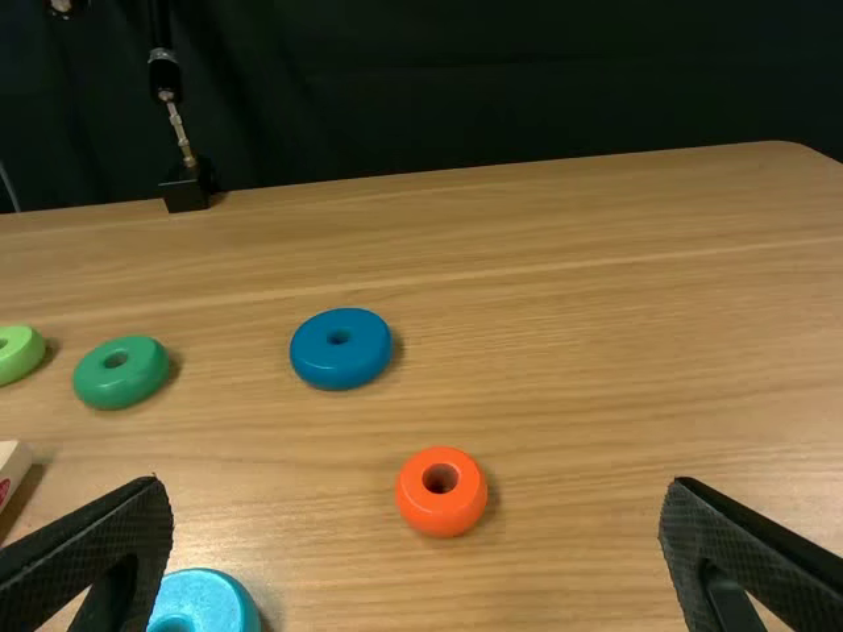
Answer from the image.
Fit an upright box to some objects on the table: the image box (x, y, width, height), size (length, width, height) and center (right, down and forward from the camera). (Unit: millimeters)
orange ring: [395, 446, 92, 91]; [40, 40, 21]; [10, 88, 243] mm

